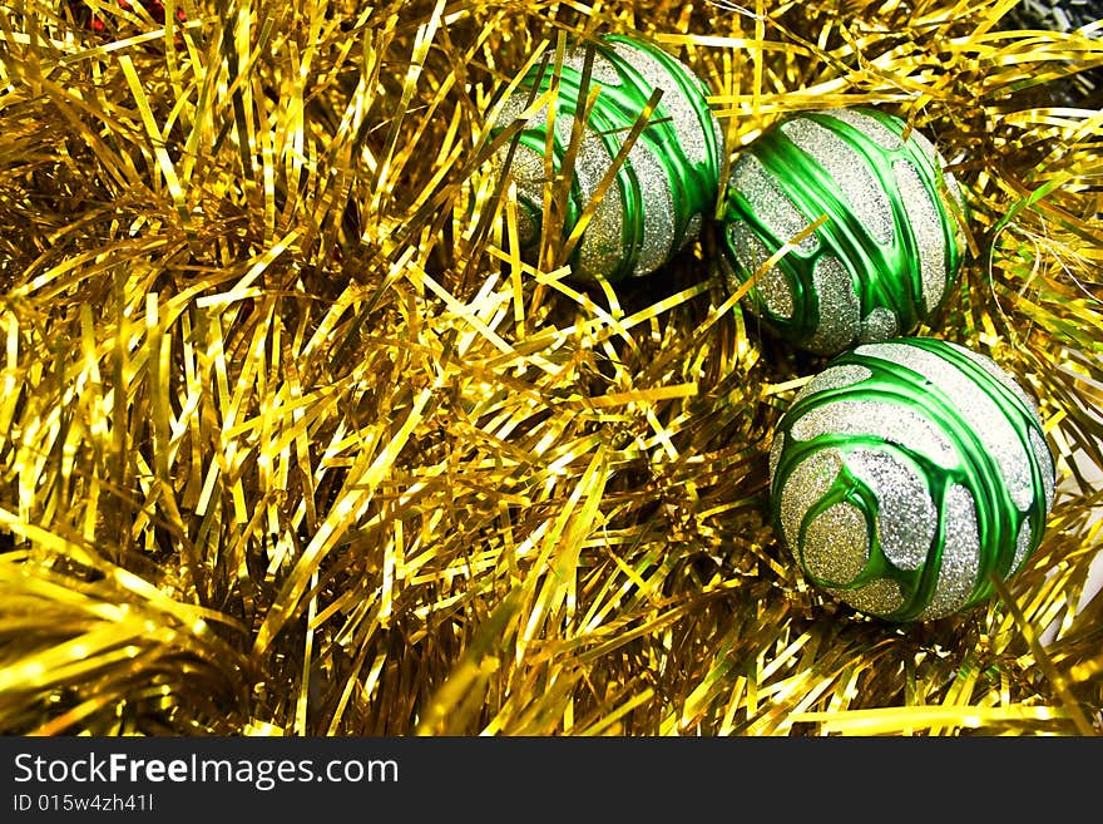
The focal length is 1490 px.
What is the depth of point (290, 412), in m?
0.315
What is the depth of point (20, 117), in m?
0.336
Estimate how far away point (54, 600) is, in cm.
28.1
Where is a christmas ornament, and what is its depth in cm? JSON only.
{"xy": [910, 478], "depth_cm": 31.3}
